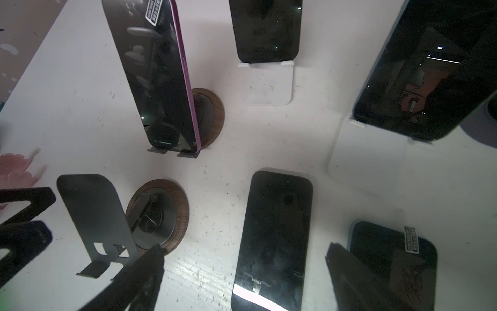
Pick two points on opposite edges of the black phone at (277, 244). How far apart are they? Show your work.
Physical size ≈ 7.2 cm
Edges: (241, 239), (306, 249)
Apparent size = √((306 - 241)² + (249 - 239)²) = 66 px
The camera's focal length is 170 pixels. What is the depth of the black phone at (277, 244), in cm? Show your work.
Distance = focal length × physical size / apparent size = 170 × 7.2 / 66 = 18.5 cm
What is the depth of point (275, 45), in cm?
19.4
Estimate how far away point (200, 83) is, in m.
0.28
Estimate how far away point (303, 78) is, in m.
0.24
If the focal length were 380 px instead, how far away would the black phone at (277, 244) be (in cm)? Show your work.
Distance = focal length × physical size / apparent size = 380 × 7.2 / 66 = 41.5 cm
